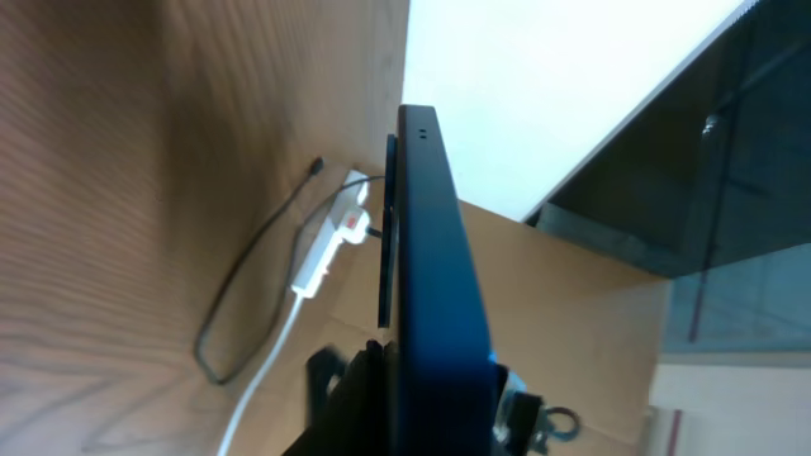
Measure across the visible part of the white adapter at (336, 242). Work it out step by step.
True size ≈ 20.2 cm
Opposite edges: (308, 298), (368, 183)
Size in pixels = √((368 - 308)² + (298 - 183)²) = 130 px
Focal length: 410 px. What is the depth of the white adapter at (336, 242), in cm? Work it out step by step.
Depth = focal length × true size / size in pixels = 410 × 20.2 / 130 = 63.7 cm
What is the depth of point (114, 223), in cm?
22.0
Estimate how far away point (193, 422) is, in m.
0.447
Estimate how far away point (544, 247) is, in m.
1.036
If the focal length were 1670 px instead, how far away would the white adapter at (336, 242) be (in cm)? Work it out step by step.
Depth = focal length × true size / size in pixels = 1670 × 20.2 / 130 = 259.5 cm
